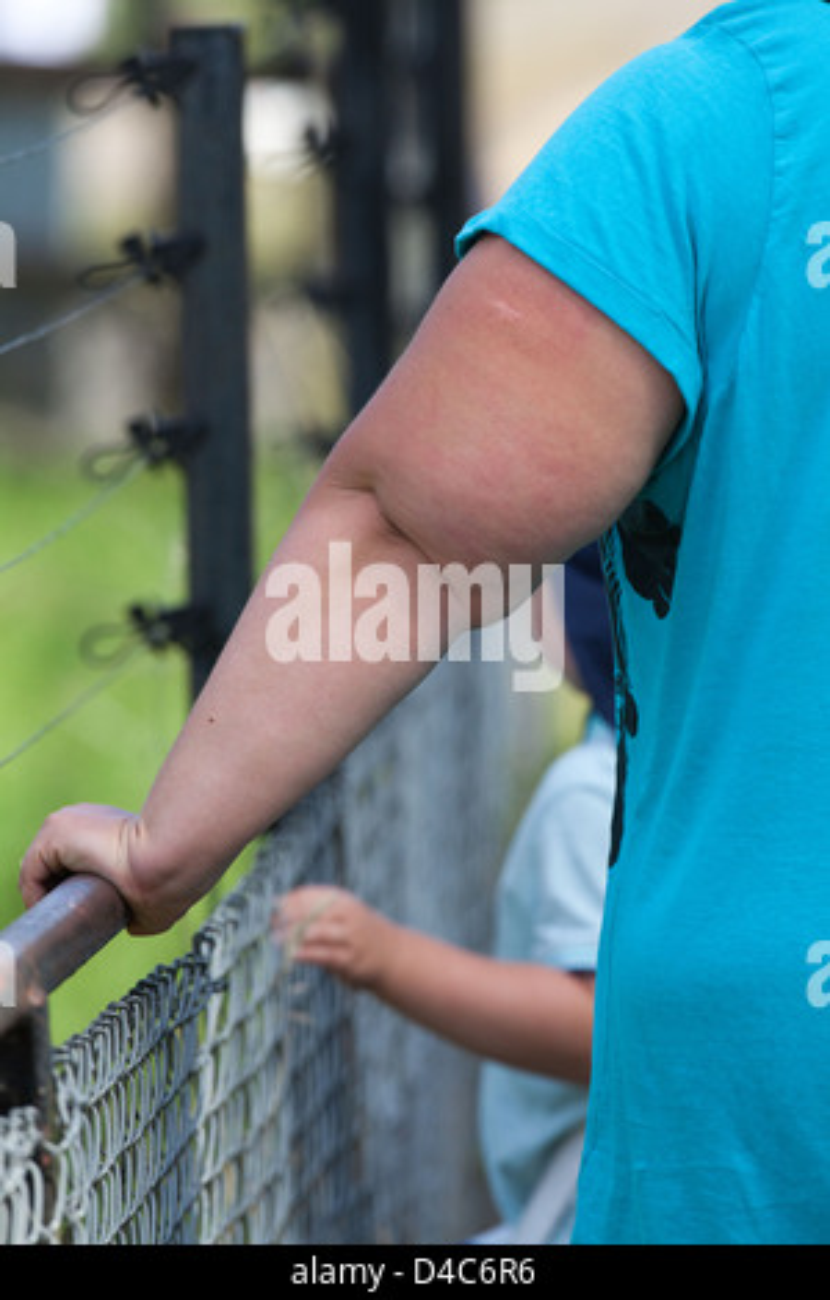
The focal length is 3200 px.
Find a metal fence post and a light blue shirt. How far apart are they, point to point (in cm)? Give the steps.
Metal fence post: at (217, 333), depth ≈ 246.0 cm
Light blue shirt: at (551, 939), depth ≈ 235.3 cm
Offset across the image ≈ 52.2 cm
Depth offset = 246.0 - 235.3 = 10.7 cm
Total distance = √(offset across the image² + depth offset²) = √(52.2² + 10.7²) = 53.3 cm
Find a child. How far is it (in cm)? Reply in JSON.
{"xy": [521, 963], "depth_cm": 236.7}
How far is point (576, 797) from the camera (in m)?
2.41
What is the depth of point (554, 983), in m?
2.34
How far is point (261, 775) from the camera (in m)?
1.63
